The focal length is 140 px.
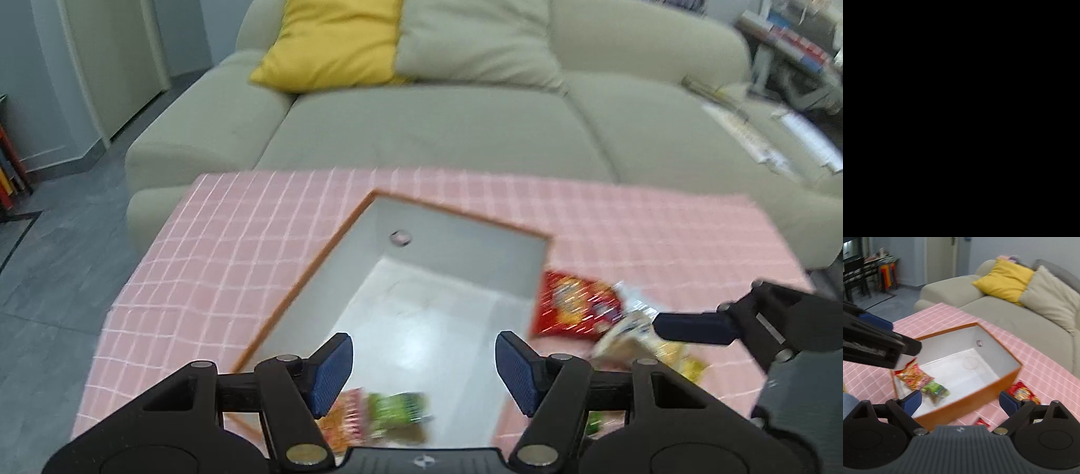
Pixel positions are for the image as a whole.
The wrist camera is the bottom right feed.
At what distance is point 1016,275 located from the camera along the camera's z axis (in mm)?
852

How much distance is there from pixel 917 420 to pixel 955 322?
49.5cm

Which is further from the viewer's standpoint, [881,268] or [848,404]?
[881,268]

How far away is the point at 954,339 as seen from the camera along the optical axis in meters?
0.43

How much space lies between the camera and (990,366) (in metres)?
0.44

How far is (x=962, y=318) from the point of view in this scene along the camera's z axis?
0.66 metres

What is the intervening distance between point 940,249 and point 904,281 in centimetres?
92.5

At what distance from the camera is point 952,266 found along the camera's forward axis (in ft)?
8.15

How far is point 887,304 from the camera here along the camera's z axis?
5.619 ft

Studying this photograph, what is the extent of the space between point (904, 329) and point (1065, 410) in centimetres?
61.3

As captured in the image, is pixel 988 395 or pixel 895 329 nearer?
pixel 988 395

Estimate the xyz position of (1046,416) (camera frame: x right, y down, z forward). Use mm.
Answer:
(51, 36, 64)

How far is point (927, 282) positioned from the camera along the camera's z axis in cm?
219.5

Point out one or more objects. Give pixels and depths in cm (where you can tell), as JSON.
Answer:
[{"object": "orange box", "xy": [977, 397], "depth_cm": 27.6}, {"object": "green snack pack", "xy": [935, 390], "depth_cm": 33.1}, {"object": "door", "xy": [942, 259], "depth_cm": 216.2}, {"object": "red-orange snack pack", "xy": [913, 376], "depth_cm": 34.4}, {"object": "pink checked tablecloth", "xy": [1054, 375], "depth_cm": 43.4}, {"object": "small red pack", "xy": [981, 422]}]

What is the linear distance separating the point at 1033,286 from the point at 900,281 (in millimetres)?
2472

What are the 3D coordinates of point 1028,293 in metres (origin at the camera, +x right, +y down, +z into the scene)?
(0.447, -0.419, 0.761)

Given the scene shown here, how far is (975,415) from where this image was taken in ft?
1.08
